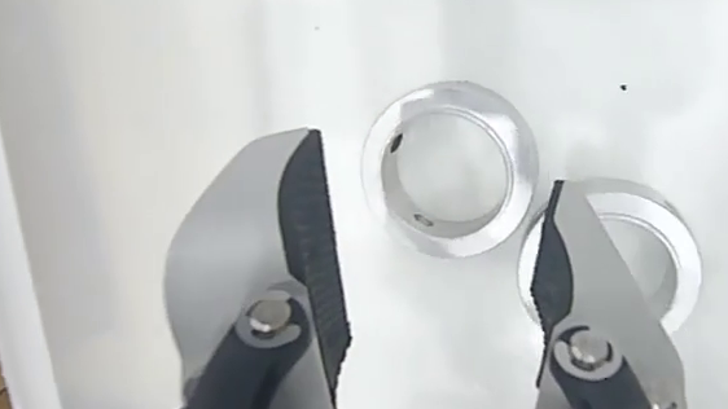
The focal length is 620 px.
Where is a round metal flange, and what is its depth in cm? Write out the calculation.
Position in the image: (476, 104)
Opposite edges: (394, 104), (512, 234)
Size in pixels = √((512 - 394)² + (234 - 104)²) = 176 px
Actual size ≈ 4.9 cm
Distance = focal length × actual size / size in pixels = 620 × 4.9 / 176 = 17.3 cm
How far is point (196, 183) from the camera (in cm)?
21.1
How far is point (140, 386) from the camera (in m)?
0.244
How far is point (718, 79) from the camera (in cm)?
16.2
